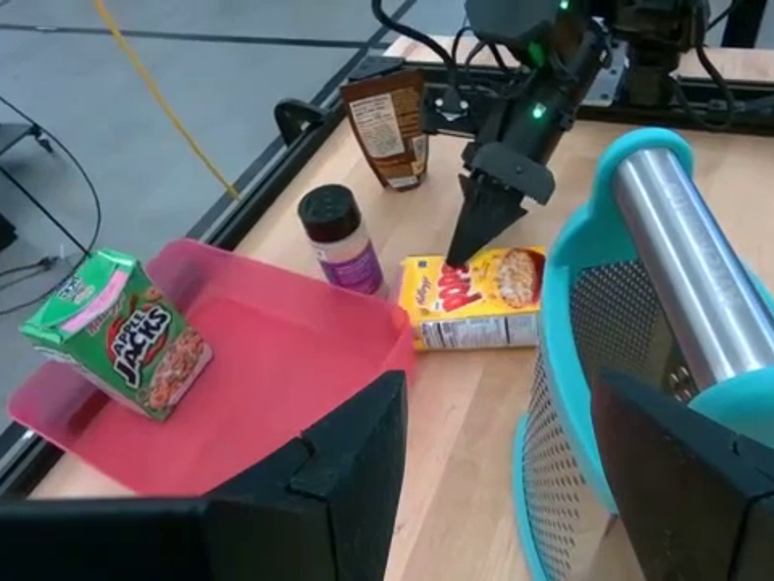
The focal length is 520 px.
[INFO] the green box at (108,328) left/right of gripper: left
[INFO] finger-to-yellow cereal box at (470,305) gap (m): 0.286
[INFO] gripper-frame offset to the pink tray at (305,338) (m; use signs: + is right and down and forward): -0.135, 0.133, 0.316
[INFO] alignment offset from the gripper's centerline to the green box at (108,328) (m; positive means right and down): -0.245, 0.087
